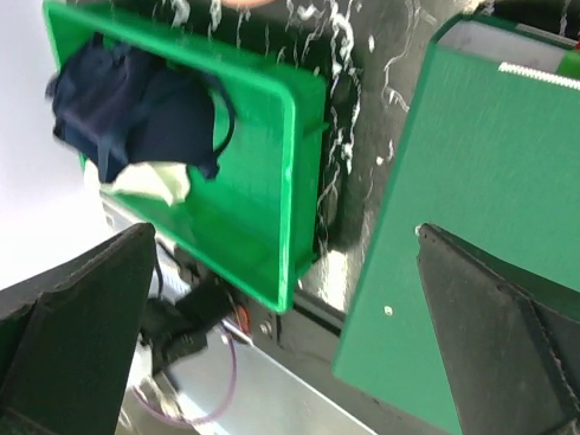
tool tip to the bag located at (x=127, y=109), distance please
I'd put it at 12.5 inches.
